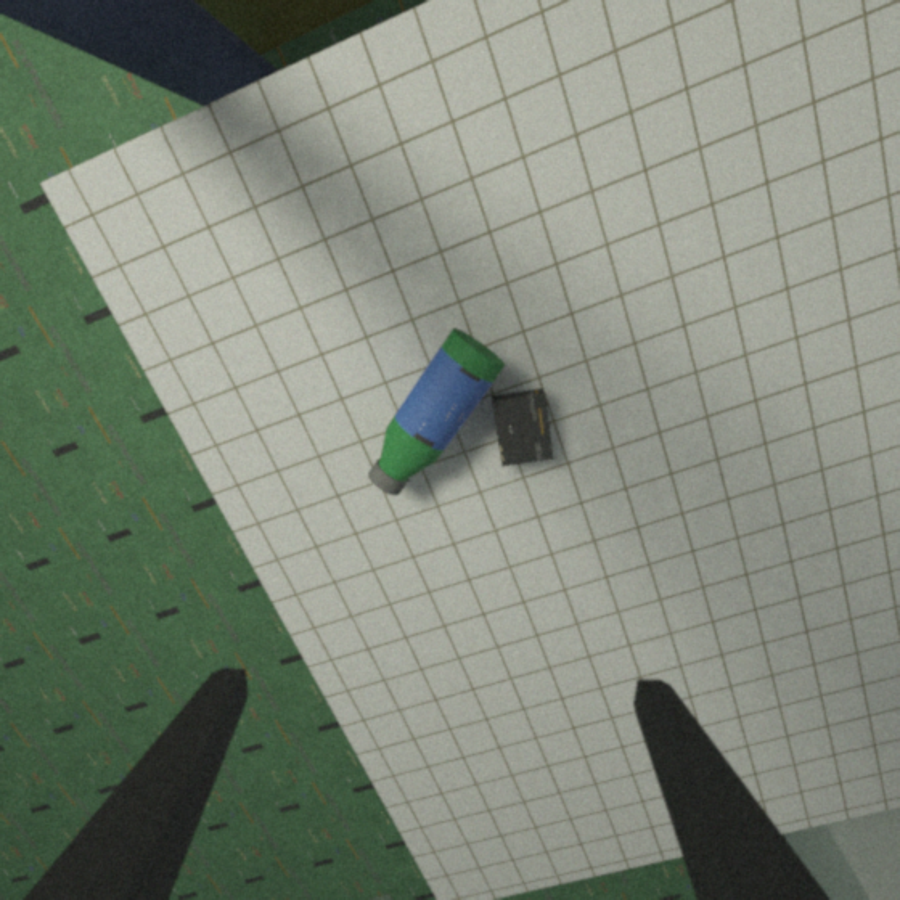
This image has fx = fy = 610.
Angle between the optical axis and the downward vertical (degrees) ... 20
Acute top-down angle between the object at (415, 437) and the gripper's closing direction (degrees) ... 58
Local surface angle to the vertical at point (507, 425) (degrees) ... 90
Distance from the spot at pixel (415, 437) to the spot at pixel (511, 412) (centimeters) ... 8
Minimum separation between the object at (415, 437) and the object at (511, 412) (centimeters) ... 1
